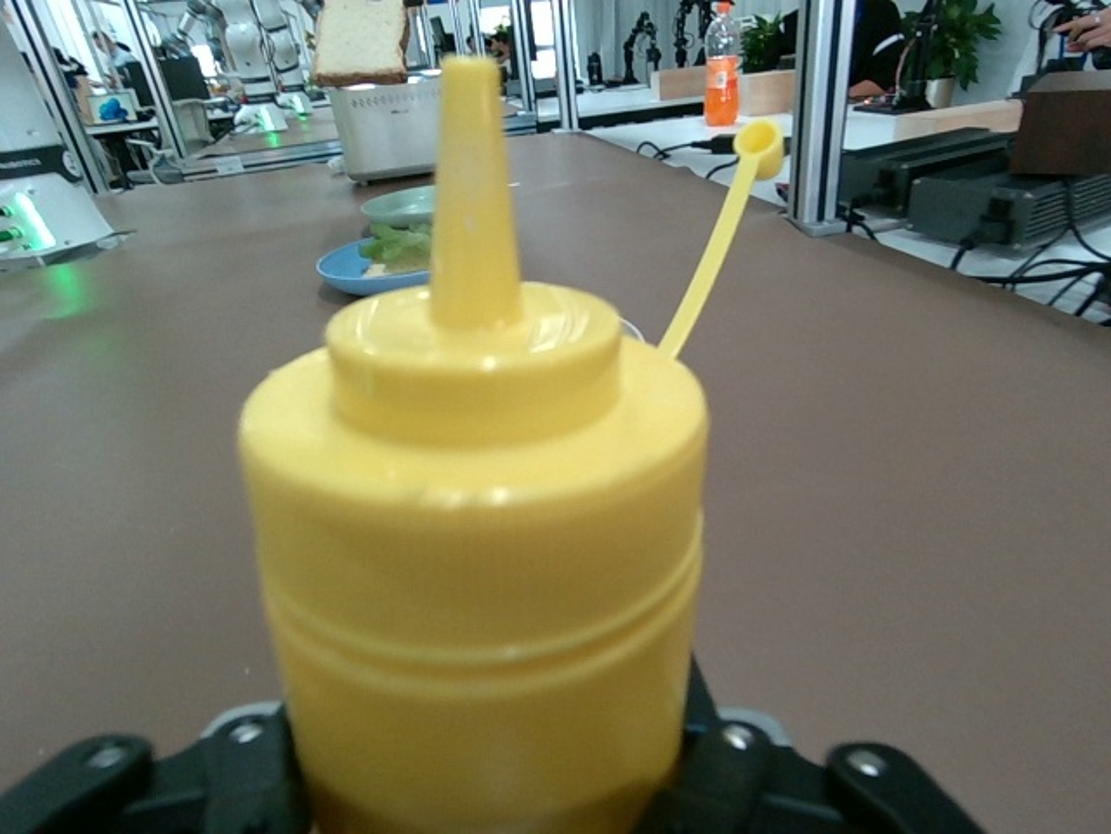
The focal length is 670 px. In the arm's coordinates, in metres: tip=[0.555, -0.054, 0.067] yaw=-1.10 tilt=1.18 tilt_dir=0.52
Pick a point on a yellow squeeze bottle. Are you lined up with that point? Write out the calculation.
Yellow squeeze bottle: pixel (476, 469)
Spot straight below the gripper: (550, 830)
Gap right in the picture ≈ 0.011 m (measured in the arm's xy plane; from this camera angle, the point appears left of the landing spot)
Gap up in the picture ≈ -0.055 m (measured in the arm's xy plane; from this camera angle, the point appears above the landing spot)
Picture right, in the arm's axes = (cos(yaw), sin(yaw)) = (cos(-1.10), sin(-1.10)) = (0.454, -0.891)
Picture up, in the arm's axes = (-sin(yaw), cos(yaw)) = (0.891, 0.454)
Move = gap right · picture right + gap up · picture up = 0.011 · (0.454, -0.891) + (-0.055) · (0.891, 0.454) = (-0.044, -0.035) m
Goal = tip + move = (0.555, -0.054) + (-0.044, -0.035) = (0.511, -0.089) m
Distance to move = √((-0.044)² + (-0.035)²) = 0.056 m
Lined up (within 0.02 m)? 0.056 ≥ 0.02, so no
